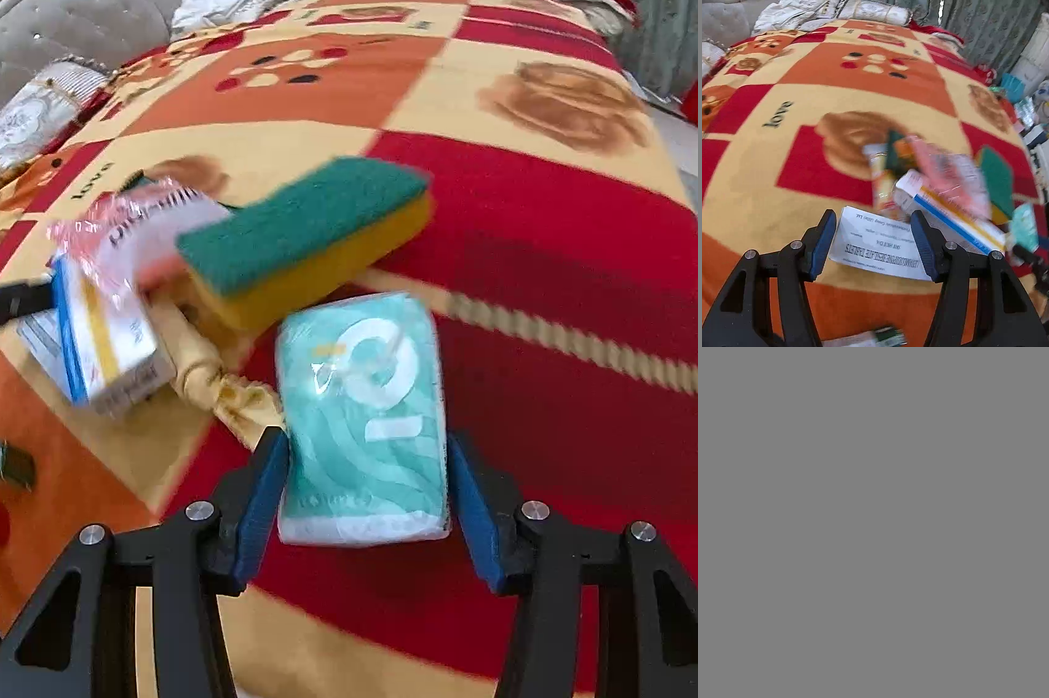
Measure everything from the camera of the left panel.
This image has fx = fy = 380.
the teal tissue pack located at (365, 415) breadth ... 0.048 meters
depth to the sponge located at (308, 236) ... 0.140 meters
